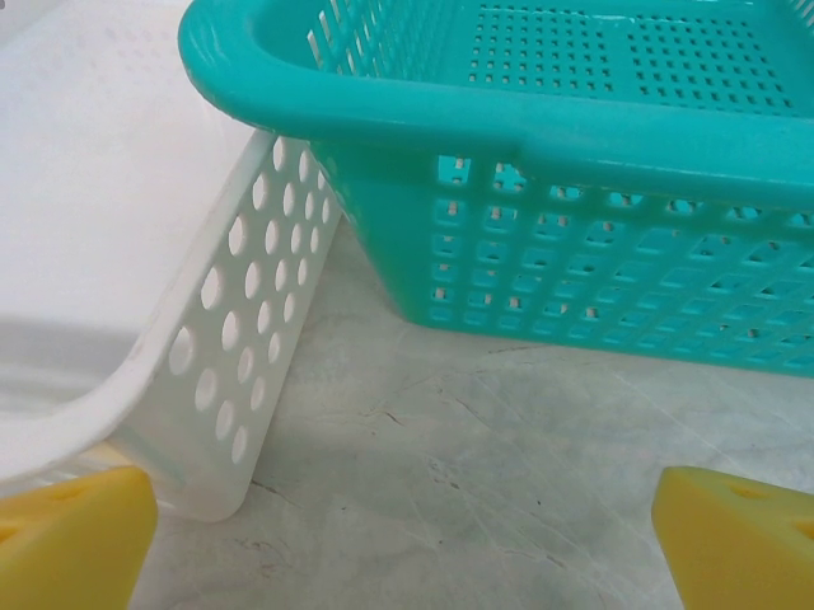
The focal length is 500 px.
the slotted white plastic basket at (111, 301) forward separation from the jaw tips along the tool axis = 9.3 centimetres.
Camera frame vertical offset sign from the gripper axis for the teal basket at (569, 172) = Up.
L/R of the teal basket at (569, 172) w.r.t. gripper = Right.
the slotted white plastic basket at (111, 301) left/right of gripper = Left.
